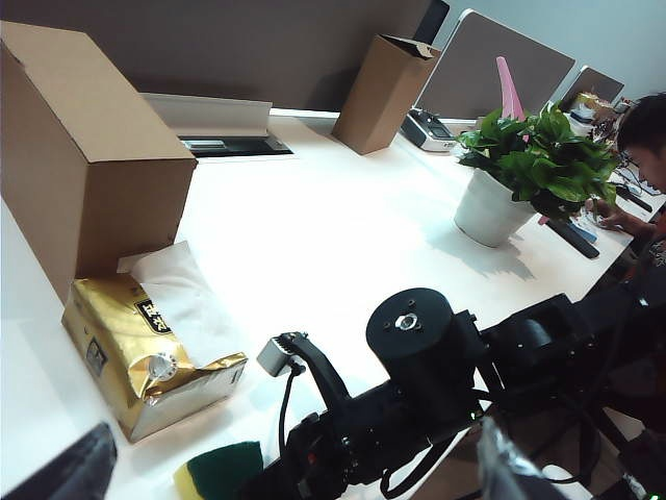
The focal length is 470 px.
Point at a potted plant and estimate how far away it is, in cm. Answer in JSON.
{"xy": [531, 164], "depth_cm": 84.7}
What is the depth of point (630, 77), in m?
3.052
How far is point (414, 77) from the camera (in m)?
1.043
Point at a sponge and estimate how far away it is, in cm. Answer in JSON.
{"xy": [213, 474], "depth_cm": 36.2}
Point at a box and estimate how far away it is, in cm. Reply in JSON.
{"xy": [98, 172], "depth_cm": 36.0}
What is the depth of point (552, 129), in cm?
88.2
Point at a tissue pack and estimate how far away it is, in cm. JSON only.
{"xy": [147, 377], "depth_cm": 36.7}
